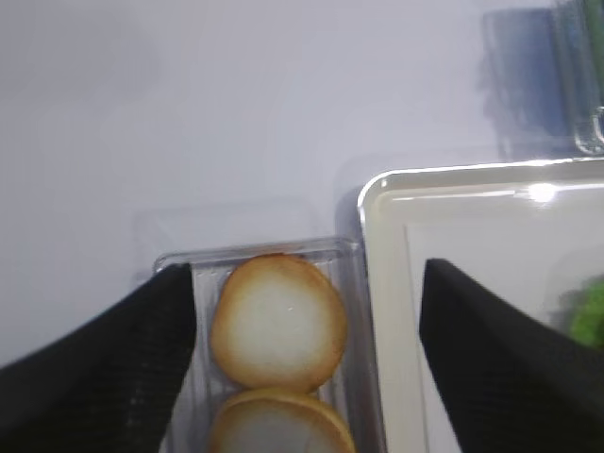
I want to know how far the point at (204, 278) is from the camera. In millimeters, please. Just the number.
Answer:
353
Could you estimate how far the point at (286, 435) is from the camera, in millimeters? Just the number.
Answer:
285
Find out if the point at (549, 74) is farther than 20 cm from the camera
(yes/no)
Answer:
yes
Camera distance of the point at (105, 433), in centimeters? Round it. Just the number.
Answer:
7
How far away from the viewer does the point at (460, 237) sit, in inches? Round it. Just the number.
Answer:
14
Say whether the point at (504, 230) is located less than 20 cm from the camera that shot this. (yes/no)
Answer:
no
